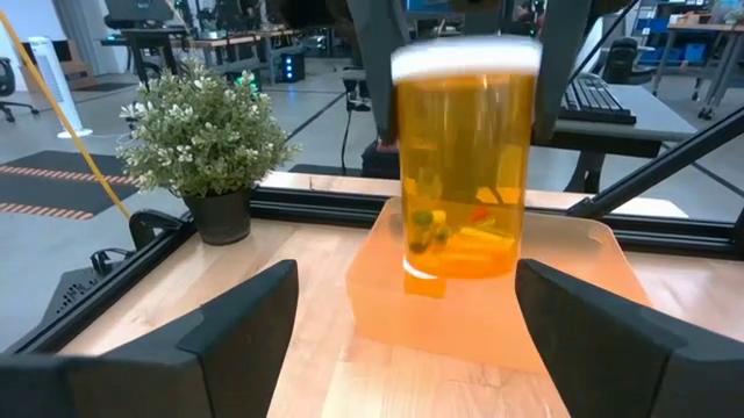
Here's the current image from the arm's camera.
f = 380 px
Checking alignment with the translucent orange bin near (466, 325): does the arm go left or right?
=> right
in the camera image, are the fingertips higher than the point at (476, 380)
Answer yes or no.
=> yes
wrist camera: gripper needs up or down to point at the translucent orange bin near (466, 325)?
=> down
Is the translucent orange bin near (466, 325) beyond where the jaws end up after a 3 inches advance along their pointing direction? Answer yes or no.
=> yes
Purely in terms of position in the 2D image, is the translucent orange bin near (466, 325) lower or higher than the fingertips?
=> lower
